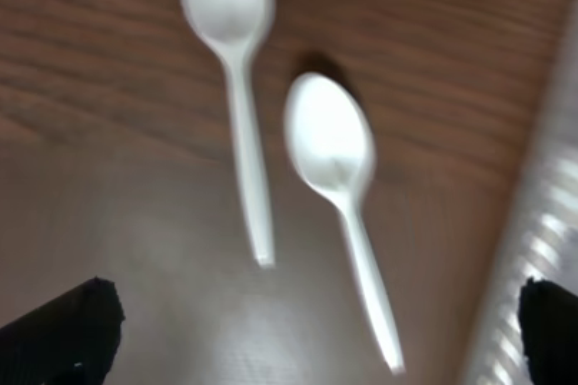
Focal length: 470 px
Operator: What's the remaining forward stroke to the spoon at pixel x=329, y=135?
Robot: 5.2 in ahead.
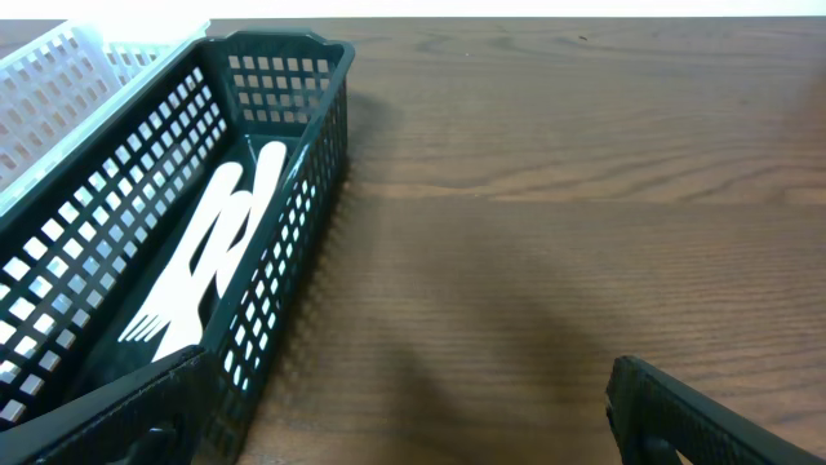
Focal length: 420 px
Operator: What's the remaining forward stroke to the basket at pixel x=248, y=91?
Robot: 11.1 in ahead.
